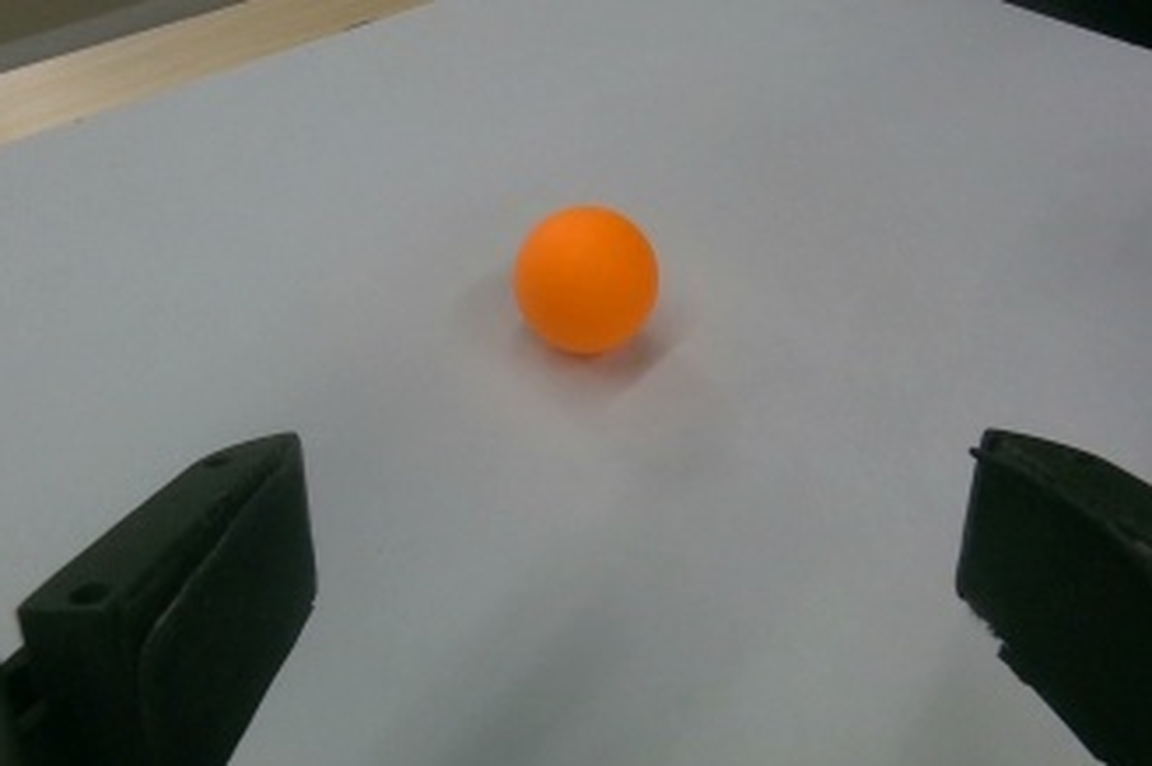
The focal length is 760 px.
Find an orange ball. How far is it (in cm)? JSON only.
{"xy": [590, 267], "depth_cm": 19.4}
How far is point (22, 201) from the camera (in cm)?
25.0
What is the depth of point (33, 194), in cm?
25.2
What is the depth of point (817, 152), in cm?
29.7
